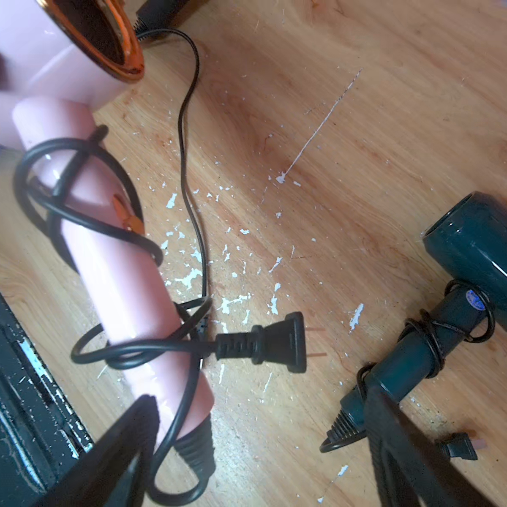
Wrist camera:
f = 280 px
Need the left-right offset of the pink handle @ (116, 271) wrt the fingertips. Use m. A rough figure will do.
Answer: left by 0.07 metres
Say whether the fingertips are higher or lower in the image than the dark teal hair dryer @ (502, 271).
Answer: lower
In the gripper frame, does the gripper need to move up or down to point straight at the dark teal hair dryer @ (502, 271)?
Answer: down
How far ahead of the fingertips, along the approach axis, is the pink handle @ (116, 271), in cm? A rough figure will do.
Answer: 5 centimetres
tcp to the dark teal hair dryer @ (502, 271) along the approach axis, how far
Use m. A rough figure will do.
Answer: 0.15 metres
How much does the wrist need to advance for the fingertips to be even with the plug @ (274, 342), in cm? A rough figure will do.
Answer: 4 centimetres
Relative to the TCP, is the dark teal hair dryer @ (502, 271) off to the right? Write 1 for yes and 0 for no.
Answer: 1
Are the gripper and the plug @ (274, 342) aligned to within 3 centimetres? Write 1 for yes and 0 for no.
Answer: 1
